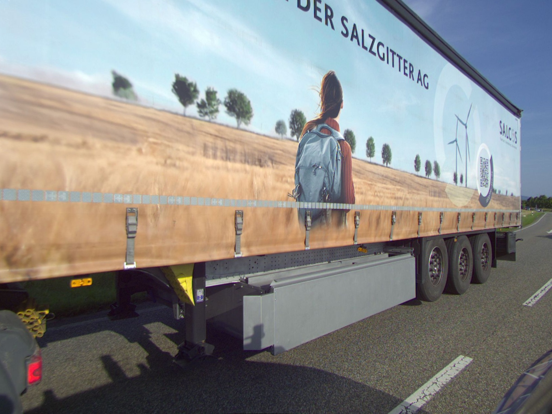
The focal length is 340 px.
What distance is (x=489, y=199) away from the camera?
270 inches

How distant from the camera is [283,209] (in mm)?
3162

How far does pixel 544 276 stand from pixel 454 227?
12.7 feet

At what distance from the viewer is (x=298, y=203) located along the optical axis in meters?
3.35

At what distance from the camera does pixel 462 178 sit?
19.2ft

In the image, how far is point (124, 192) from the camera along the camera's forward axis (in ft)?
6.07

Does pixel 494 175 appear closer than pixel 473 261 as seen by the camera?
No

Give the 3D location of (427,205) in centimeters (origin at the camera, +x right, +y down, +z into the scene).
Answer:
(208, -2, 482)

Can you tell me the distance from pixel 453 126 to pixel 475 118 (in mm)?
1178

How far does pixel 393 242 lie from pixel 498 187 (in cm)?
365

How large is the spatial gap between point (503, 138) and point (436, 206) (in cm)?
410

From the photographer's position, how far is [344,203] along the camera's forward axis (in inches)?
128

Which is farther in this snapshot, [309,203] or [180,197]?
[309,203]

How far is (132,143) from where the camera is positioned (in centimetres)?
235

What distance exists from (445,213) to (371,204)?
7.23 feet

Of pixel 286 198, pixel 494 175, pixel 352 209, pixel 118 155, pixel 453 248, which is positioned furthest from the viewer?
pixel 494 175

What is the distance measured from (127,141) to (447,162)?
4757 mm

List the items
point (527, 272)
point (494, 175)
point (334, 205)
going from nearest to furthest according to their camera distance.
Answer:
point (334, 205) < point (494, 175) < point (527, 272)

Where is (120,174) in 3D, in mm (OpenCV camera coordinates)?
(-1040, -211, 2241)

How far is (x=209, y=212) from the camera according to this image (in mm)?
2829

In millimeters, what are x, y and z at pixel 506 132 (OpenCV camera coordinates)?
(5226, -1634, 8027)

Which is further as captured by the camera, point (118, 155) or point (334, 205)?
point (334, 205)

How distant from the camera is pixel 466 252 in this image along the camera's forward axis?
6289 mm
